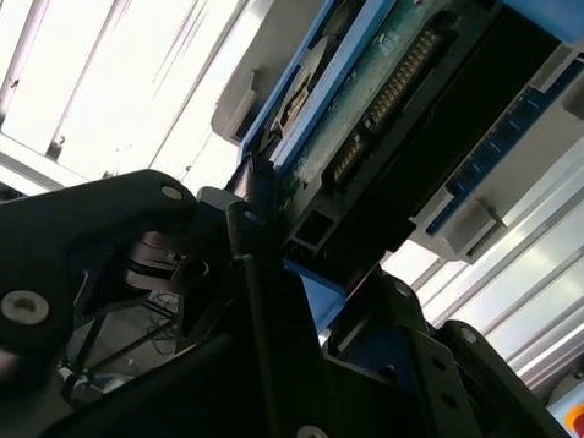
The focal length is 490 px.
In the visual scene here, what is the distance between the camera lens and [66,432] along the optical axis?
56 mm

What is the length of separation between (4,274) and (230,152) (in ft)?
0.871

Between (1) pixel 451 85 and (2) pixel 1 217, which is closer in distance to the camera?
(2) pixel 1 217

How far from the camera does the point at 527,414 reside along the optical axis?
0.101m

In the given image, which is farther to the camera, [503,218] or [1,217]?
[503,218]

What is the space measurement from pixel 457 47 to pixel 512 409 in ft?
0.252

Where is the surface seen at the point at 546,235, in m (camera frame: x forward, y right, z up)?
(0.365, 0.187, -0.012)

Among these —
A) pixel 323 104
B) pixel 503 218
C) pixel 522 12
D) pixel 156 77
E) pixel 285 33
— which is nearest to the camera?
pixel 522 12

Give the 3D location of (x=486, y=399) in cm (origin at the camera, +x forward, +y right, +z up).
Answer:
(10.7, 4.3, -4.0)

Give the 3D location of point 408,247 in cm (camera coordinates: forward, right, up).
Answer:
(36.8, 8.7, -2.2)

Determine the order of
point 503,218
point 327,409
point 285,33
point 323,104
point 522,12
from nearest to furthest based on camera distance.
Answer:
point 327,409 → point 522,12 → point 323,104 → point 285,33 → point 503,218

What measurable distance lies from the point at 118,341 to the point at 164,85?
4.504 feet

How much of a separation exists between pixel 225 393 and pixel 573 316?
1.351ft

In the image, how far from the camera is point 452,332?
0.398ft

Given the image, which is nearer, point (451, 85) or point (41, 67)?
point (451, 85)

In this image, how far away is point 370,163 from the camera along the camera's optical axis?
11.3cm

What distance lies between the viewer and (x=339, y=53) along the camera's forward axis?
140 mm

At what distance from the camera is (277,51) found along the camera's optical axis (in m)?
0.288

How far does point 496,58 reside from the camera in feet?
0.332

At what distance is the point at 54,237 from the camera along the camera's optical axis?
0.080m

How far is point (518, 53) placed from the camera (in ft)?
0.330

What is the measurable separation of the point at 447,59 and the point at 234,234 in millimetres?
57

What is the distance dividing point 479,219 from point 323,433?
295mm
